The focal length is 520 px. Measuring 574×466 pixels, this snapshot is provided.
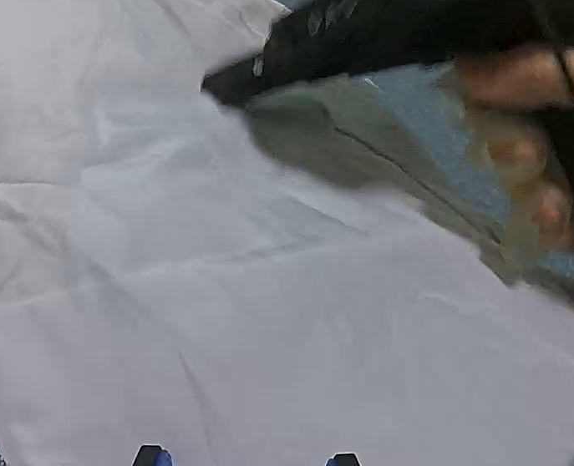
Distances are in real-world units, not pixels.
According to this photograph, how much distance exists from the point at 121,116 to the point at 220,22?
88 mm

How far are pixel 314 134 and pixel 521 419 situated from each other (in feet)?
0.456

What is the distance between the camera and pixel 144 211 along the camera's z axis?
15.7cm

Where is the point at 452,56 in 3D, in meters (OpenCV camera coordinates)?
(0.055, -0.061, 0.161)

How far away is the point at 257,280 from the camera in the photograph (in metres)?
0.157

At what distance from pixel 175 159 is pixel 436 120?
0.383 meters

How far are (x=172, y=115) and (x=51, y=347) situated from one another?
0.334 ft

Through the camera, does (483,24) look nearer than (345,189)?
Yes

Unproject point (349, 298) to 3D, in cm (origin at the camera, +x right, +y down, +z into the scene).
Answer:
(2.1, 2.1, 16.7)

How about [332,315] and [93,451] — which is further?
[332,315]

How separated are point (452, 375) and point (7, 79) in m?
0.191

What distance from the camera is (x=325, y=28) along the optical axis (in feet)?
0.510

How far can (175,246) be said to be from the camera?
0.153 m

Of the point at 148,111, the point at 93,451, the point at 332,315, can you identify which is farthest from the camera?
the point at 148,111

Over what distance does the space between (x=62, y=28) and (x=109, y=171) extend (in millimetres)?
84

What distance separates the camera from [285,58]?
0.557ft

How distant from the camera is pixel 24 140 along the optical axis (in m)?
0.155

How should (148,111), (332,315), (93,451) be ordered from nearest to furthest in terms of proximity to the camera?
1. (93,451)
2. (332,315)
3. (148,111)

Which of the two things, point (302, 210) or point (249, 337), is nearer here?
point (249, 337)

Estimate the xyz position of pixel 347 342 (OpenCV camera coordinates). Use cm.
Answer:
(1.9, 3.4, 15.7)

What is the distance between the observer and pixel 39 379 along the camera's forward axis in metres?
0.118

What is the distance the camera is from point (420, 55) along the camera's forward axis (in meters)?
0.163

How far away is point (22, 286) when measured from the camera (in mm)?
130
